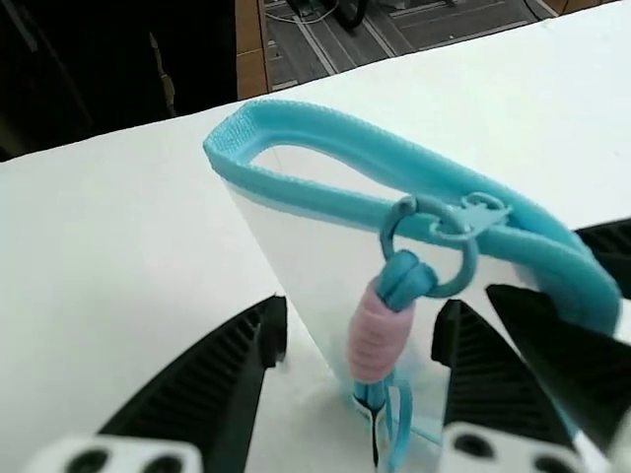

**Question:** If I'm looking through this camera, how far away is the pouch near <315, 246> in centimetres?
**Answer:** Around 32.5cm

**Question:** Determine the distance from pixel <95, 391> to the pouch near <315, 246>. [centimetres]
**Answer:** Around 17.0cm

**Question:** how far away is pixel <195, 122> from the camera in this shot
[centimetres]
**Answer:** Around 36.7cm

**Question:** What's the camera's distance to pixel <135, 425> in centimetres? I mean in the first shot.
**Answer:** Around 8.1cm

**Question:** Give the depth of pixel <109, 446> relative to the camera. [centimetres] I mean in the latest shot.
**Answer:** Around 7.4cm

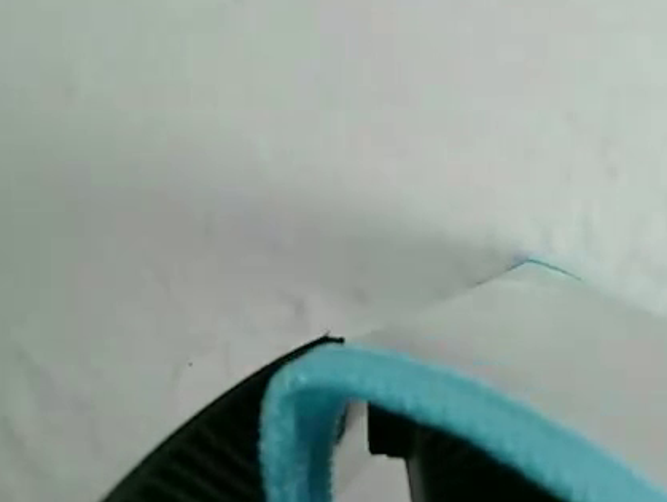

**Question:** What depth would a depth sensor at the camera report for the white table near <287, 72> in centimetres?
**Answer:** Around 24.7cm

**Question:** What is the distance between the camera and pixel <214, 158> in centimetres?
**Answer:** Around 25.0cm

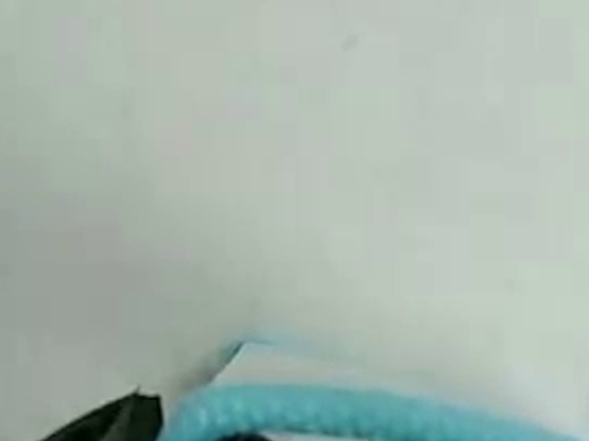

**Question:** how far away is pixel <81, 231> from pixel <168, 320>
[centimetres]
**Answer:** Around 3.4cm

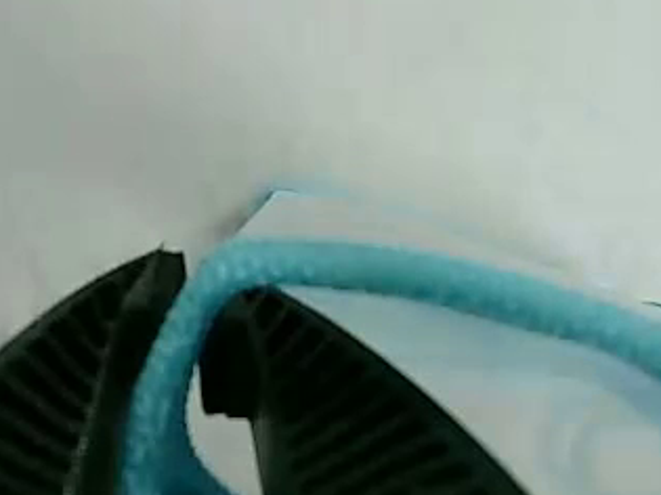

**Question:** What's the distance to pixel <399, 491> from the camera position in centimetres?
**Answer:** Around 9.1cm

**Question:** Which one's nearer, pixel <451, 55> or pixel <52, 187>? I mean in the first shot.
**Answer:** Pixel <52, 187>

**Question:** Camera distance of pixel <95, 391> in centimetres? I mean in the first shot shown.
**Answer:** Around 27.9cm

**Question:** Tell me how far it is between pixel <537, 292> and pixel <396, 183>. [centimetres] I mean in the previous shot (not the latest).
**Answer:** Around 5.0cm

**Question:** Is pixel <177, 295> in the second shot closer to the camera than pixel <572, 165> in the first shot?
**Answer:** Yes

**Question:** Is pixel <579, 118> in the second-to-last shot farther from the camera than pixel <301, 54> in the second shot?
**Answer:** Yes

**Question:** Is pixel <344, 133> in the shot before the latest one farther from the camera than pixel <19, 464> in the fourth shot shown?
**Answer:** Yes

